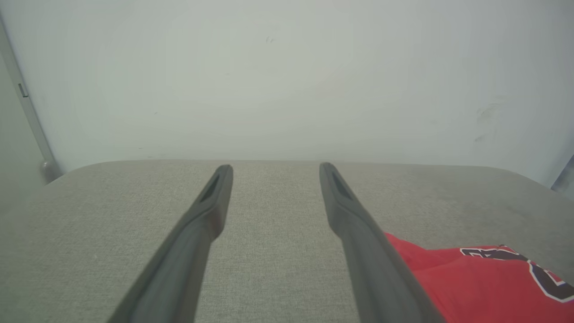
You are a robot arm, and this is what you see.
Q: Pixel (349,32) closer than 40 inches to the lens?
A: yes
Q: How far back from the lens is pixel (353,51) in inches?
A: 23.1
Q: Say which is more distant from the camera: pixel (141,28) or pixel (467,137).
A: pixel (467,137)
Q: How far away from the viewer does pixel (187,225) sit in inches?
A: 2.8
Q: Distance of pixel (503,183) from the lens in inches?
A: 18.5
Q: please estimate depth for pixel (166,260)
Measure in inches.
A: 2.4
